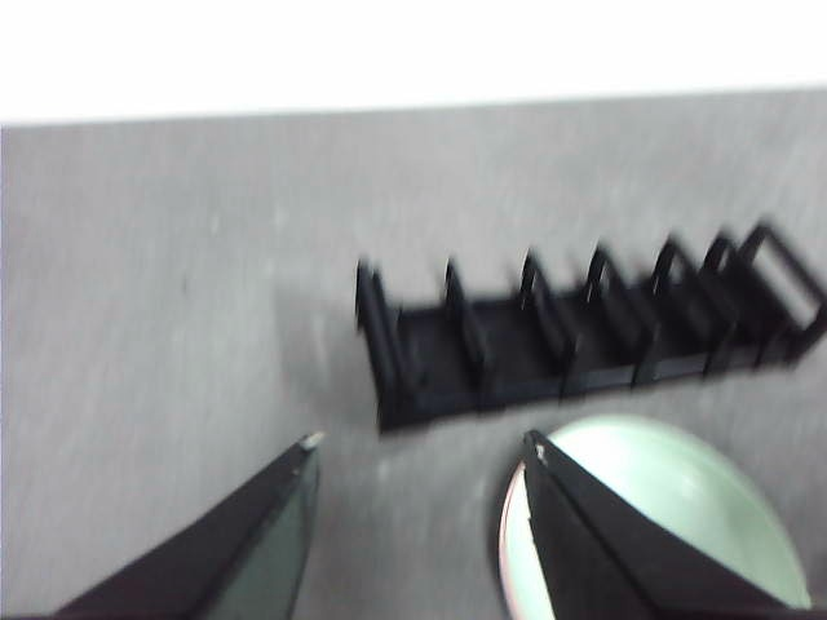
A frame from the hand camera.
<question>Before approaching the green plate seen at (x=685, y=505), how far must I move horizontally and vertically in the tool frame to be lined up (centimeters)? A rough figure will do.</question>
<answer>To center the green plate seen at (x=685, y=505) on the tool axis, the gripper moves 20 cm to the right and 23 cm down.</answer>
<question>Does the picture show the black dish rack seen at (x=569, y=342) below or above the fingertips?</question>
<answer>The black dish rack seen at (x=569, y=342) appears above the fingertips in the picture.</answer>
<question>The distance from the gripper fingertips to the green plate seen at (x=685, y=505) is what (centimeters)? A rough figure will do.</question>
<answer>40 cm from the fingertips.</answer>
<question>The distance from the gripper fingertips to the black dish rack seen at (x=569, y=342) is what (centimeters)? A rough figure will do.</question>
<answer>35 cm from the fingertips.</answer>
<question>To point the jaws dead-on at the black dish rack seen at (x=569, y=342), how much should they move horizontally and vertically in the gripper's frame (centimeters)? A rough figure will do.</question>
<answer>You'd move 11 cm to the right and 11 cm down.</answer>
